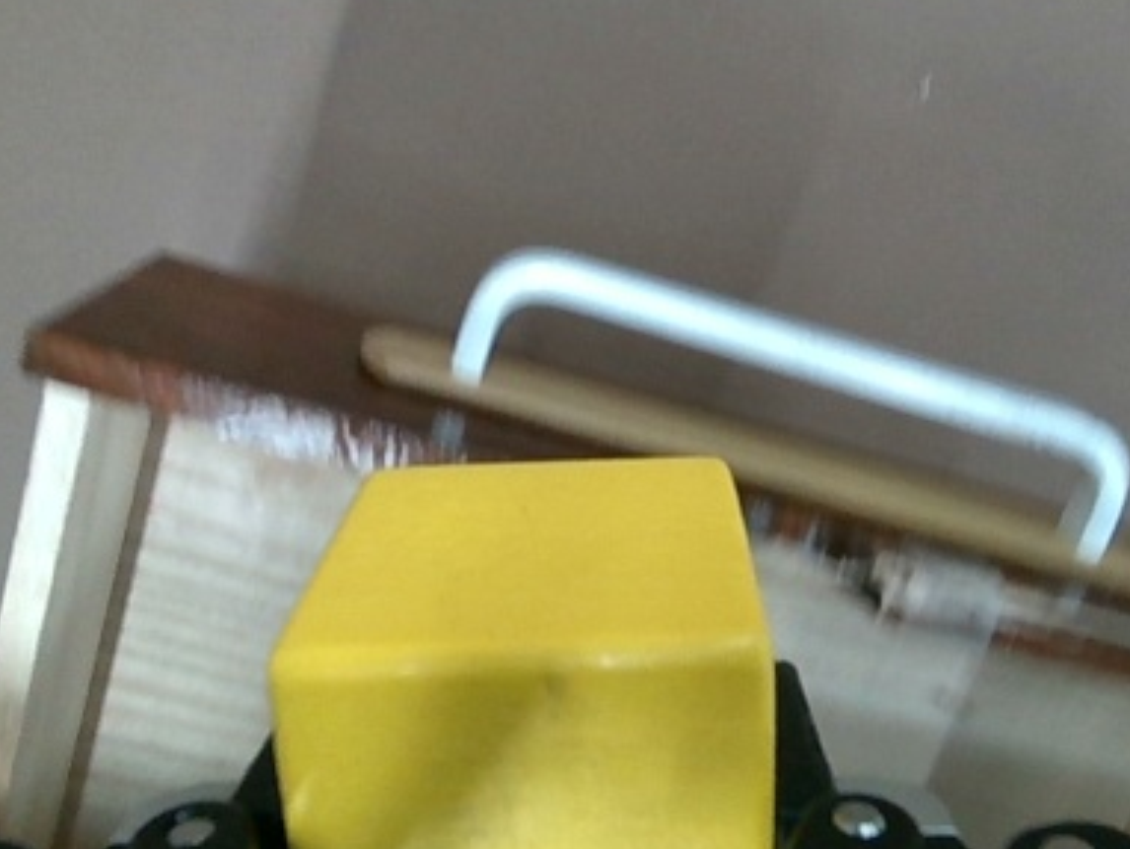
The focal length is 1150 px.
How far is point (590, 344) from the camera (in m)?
0.413
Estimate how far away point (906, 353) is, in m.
0.422
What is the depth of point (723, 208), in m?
0.404
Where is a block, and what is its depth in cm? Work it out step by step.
Position in the image: (519, 723)
Edge pixels: (273, 730), (773, 730)
Apparent size = 773 - 273 = 500 px
True size: about 5.0 cm
Distance from the camera = focal length * true size / apparent size = 1150 * 5.0 / 500 = 11.5 cm
